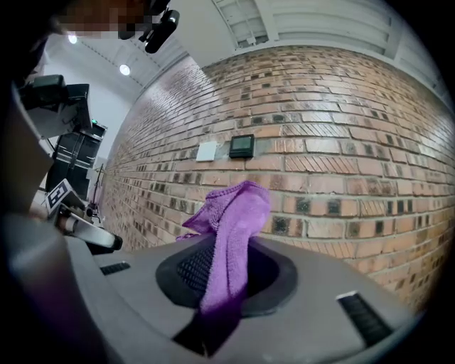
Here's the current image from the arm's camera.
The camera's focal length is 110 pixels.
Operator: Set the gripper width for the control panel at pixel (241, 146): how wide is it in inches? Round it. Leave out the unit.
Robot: 4
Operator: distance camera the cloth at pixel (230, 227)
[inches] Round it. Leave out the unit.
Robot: 3
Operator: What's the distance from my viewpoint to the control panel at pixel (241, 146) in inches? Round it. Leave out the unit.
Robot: 14
